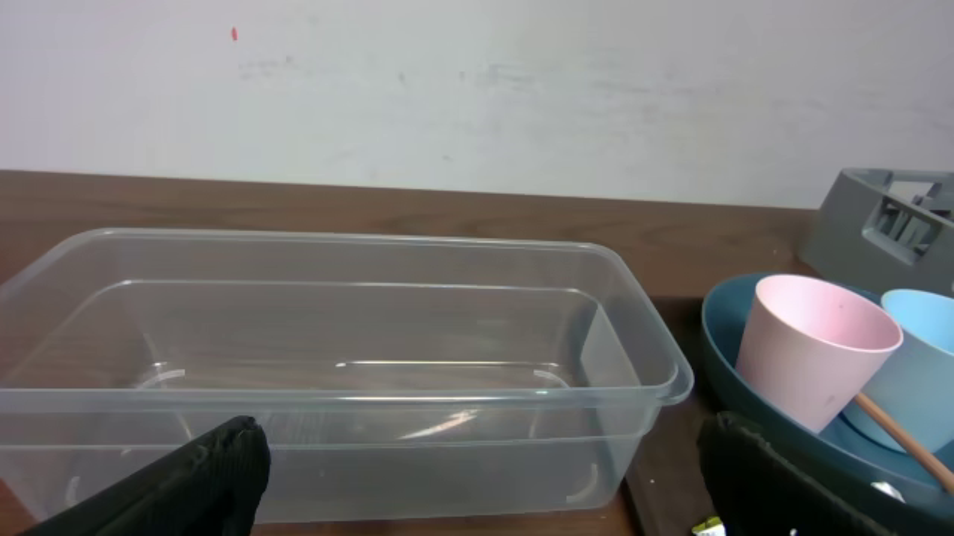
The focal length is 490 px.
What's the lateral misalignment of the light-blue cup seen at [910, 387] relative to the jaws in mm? 250 right
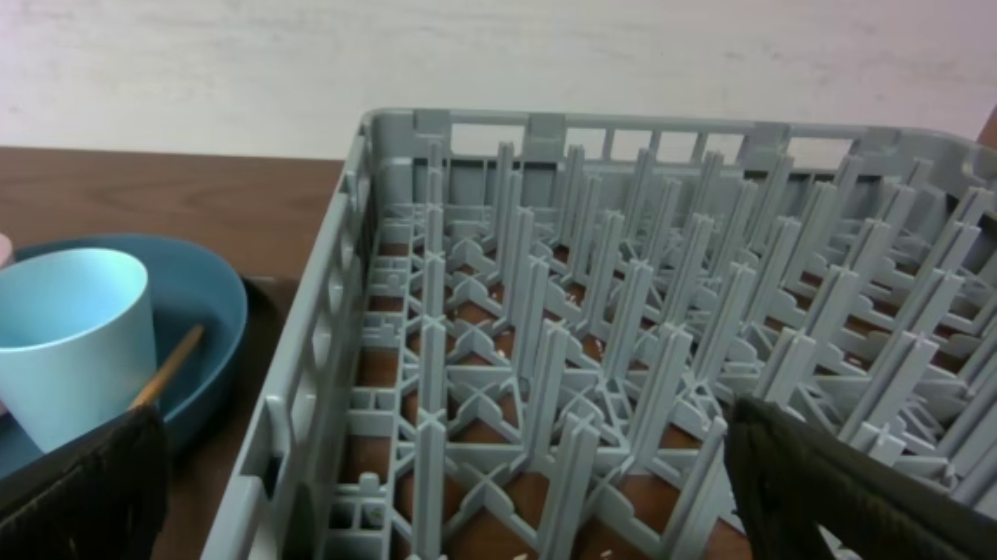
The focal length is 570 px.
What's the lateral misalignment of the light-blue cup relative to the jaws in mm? 194 left
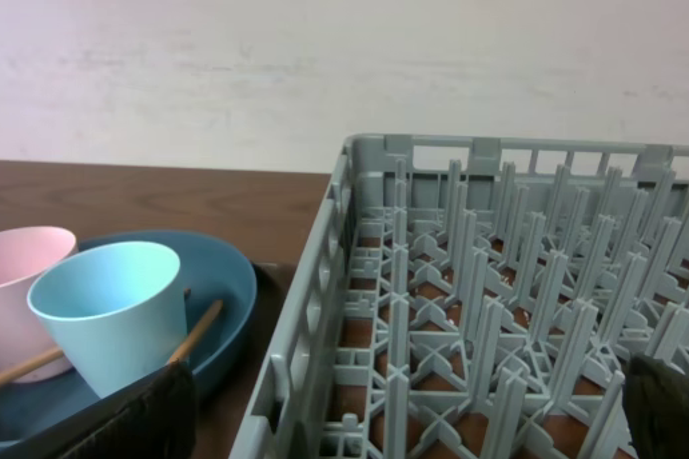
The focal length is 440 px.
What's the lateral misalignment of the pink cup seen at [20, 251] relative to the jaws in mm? 261 left
